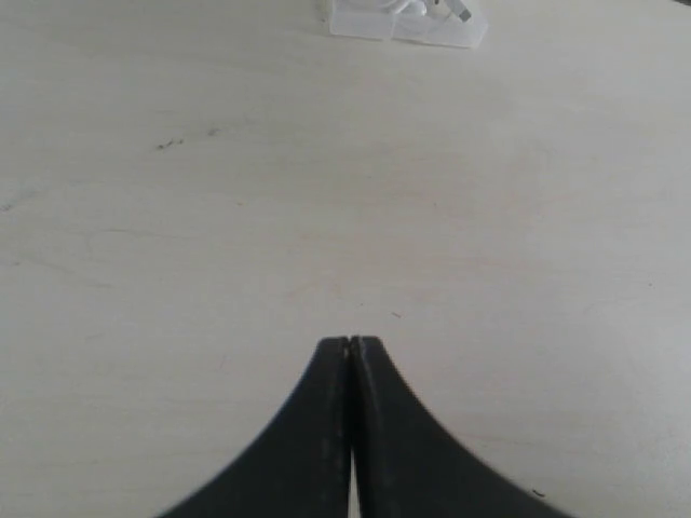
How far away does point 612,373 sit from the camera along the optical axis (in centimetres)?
25.7

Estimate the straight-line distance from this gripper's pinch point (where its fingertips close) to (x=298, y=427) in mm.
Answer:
41

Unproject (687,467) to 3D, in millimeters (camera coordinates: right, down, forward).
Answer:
(153, 104, 238)

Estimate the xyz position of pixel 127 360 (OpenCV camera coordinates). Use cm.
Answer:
(-8.9, 5.2, 22.0)

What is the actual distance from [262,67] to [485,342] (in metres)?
0.21

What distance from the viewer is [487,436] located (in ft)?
0.75

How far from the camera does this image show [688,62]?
41.9 cm

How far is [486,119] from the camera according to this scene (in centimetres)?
34.1

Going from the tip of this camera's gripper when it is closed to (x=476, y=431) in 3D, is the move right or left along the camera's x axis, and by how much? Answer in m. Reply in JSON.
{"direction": "right", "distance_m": 0.056}

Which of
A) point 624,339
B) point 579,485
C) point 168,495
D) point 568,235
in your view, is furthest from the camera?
point 568,235

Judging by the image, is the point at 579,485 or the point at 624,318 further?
the point at 624,318

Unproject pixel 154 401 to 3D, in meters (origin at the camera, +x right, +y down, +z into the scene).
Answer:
(-0.075, 0.066, 0.213)

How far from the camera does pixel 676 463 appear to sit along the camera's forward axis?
0.24m

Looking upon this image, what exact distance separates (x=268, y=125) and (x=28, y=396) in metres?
0.18

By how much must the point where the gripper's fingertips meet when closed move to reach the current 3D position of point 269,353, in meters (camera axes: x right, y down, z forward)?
(-0.034, 0.020, 0.112)

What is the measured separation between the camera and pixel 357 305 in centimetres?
25.2

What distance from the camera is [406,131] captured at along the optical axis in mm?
322

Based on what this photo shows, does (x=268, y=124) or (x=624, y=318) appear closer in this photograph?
(x=624, y=318)

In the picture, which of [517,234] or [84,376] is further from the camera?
[517,234]

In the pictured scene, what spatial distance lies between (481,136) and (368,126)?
7.2cm

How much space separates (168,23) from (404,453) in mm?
331

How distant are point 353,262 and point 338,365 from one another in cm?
16.5

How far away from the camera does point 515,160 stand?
0.33 metres

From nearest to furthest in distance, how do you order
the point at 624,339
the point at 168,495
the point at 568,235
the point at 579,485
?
the point at 168,495
the point at 579,485
the point at 624,339
the point at 568,235

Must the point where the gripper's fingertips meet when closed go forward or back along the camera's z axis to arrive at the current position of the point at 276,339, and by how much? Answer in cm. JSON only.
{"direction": "forward", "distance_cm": 11.6}

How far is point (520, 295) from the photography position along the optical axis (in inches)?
10.72

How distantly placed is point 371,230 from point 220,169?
0.09 m
